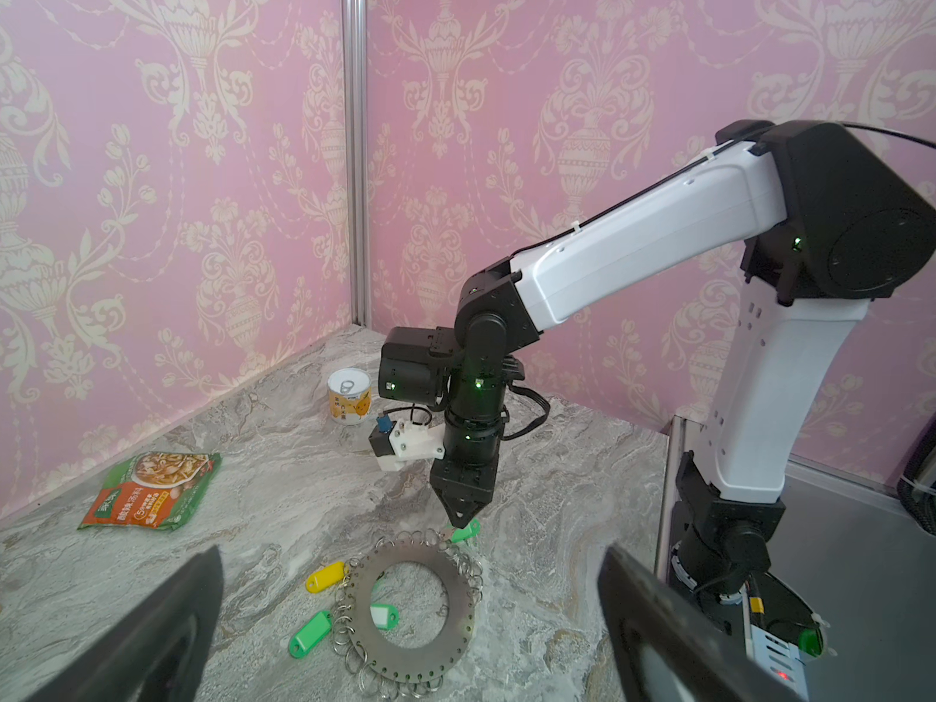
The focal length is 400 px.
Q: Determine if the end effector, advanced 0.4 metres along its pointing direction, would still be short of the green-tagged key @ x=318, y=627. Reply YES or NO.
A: NO
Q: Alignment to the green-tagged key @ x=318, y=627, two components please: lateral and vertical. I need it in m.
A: left: 0.091 metres, then down: 0.340 metres
